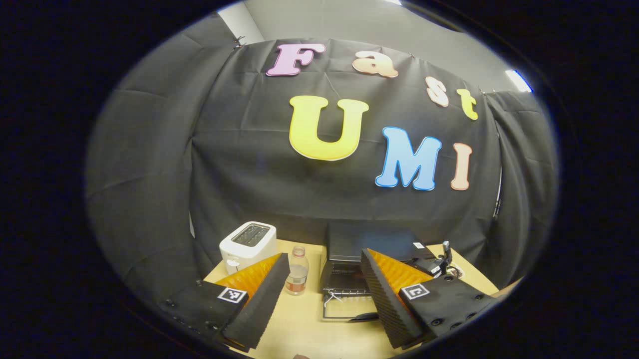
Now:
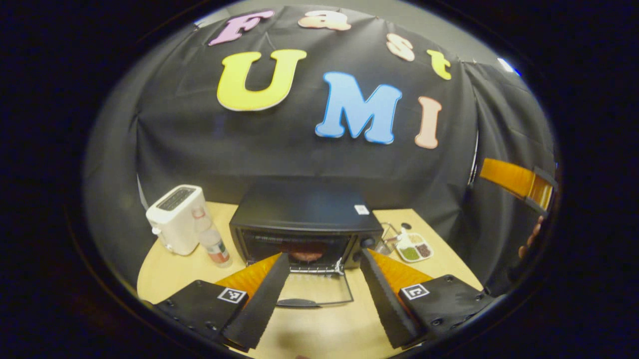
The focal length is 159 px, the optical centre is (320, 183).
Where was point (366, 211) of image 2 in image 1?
[422, 246]
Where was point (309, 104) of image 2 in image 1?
[370, 155]
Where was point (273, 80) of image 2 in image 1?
[343, 132]
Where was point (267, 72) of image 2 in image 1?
[335, 122]
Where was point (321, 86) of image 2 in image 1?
[380, 140]
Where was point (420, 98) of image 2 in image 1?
[455, 145]
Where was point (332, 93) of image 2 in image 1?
[390, 148]
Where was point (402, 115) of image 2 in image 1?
[441, 163]
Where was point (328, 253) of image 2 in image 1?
hidden
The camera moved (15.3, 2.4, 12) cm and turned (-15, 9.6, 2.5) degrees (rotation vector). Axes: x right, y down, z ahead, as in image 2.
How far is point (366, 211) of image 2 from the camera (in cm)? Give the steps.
Match in image 1: (422, 246)
Lens distortion: too large to triangulate
Depth ≈ 40.2 cm
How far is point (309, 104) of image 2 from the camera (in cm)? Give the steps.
Match in image 1: (370, 155)
Lens distortion: too large to triangulate
Depth ≈ 53.8 cm
